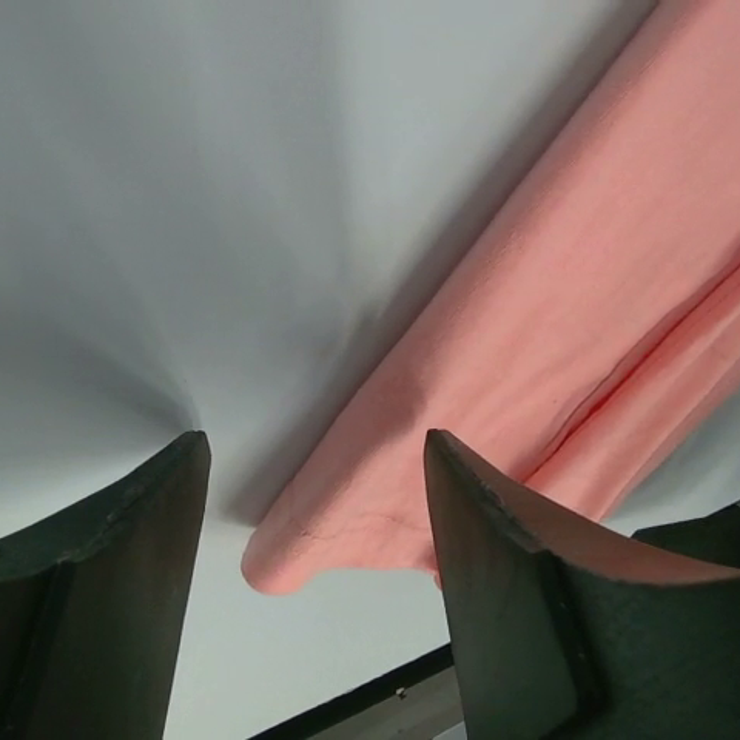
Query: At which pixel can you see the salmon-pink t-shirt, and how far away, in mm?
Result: (594, 309), 188mm
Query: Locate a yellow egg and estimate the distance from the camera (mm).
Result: This photo doesn't show any yellow egg.
